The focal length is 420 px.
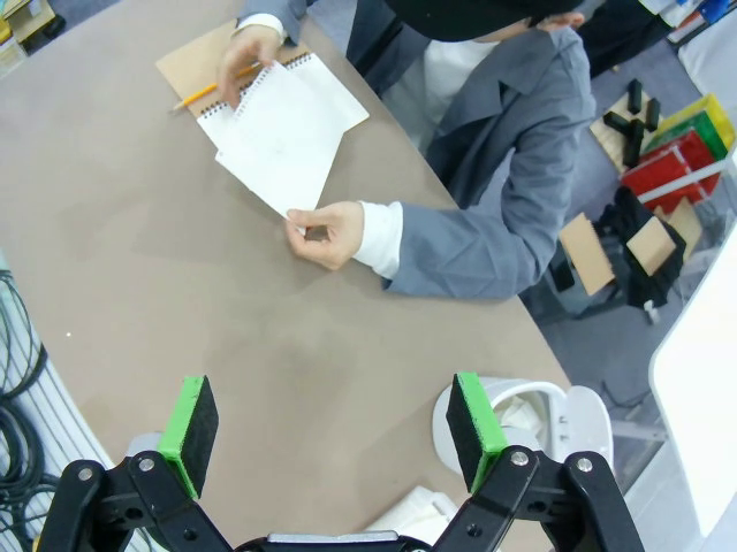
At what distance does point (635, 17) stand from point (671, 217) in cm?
90.2

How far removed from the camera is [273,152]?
19.74 inches

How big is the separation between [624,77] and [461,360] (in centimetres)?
251.7

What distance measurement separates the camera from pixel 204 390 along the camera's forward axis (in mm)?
121

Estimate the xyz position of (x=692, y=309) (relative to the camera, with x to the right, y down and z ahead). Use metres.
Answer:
(0.694, 0.053, 0.709)

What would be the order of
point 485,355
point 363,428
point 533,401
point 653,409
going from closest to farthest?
1. point 533,401
2. point 363,428
3. point 485,355
4. point 653,409

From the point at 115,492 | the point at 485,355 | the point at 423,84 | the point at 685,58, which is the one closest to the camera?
the point at 115,492

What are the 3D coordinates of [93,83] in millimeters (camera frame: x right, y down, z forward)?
(-428, -314, 494)

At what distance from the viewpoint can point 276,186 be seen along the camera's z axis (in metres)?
0.494

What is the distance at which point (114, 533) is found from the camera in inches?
3.02

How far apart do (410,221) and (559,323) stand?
1.351m

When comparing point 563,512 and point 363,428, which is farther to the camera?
point 363,428

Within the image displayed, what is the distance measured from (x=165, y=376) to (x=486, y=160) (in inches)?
22.49

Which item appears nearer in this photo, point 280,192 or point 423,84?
point 280,192

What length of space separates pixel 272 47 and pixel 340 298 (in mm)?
348

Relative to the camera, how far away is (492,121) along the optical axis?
1.843ft

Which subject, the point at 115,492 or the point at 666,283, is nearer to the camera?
the point at 115,492

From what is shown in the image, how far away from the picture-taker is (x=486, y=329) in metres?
0.578

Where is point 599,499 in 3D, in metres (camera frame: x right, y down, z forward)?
(0.051, 0.048, 0.075)

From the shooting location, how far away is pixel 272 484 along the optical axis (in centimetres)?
48.1

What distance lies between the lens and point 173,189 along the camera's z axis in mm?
506

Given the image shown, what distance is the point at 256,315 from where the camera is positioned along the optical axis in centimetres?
50.9

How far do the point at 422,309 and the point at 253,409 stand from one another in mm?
256
